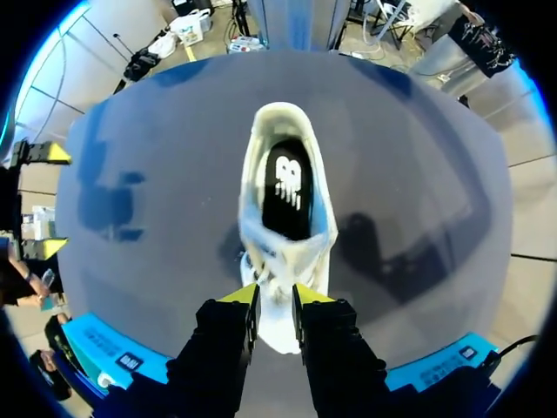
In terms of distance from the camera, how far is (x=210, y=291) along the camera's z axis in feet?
0.812

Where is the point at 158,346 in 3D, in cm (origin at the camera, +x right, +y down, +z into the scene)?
(-24.9, 28.0, 25.0)

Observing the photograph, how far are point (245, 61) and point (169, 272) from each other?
40.3 centimetres

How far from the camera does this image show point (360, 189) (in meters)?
0.241

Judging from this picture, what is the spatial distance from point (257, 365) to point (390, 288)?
25.8cm

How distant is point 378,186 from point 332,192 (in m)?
0.072

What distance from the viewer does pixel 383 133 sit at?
24.1 cm

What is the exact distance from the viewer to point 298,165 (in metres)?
0.199

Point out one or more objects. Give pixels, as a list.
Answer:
- white tongue (278, 273)

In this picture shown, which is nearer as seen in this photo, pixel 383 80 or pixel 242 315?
pixel 242 315

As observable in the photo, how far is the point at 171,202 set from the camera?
10.08 inches

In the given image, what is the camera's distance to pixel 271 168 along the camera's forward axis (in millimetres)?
205

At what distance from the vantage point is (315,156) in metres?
0.156

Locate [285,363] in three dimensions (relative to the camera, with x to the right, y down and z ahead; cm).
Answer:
(1.5, 25.6, 23.6)

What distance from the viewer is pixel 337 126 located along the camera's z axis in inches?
9.67

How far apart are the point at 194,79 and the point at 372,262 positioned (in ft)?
1.477

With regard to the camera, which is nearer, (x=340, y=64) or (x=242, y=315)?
(x=242, y=315)
